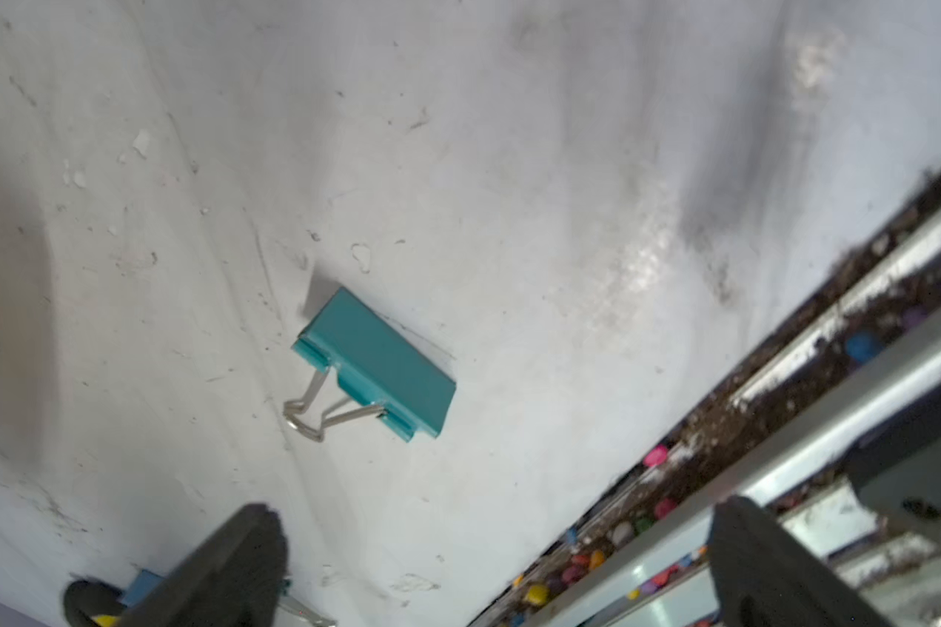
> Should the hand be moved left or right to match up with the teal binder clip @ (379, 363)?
left
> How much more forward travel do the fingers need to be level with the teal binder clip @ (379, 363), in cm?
6.1
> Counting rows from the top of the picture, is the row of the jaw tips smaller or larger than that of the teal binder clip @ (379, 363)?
larger
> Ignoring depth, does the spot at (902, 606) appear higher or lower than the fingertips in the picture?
lower
